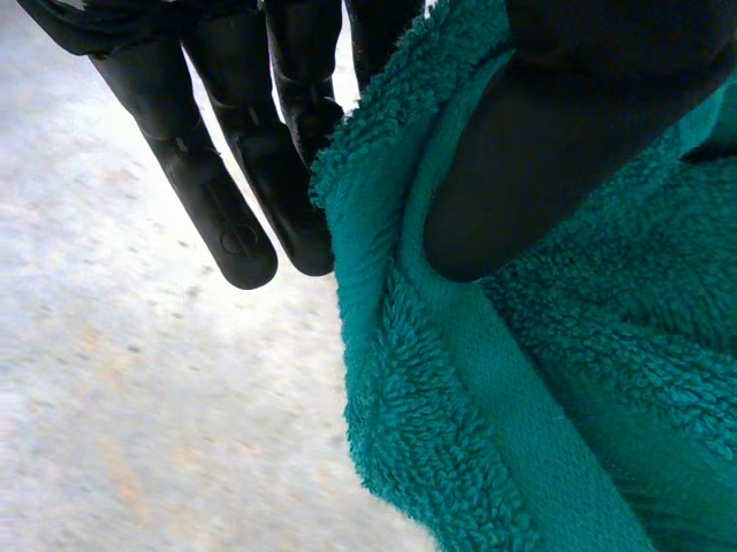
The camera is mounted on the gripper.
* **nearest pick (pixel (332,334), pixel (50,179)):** pixel (332,334)
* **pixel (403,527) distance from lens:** 48.6cm
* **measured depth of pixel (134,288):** 62.5cm
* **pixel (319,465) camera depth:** 51.5cm
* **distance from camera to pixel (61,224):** 67.7cm
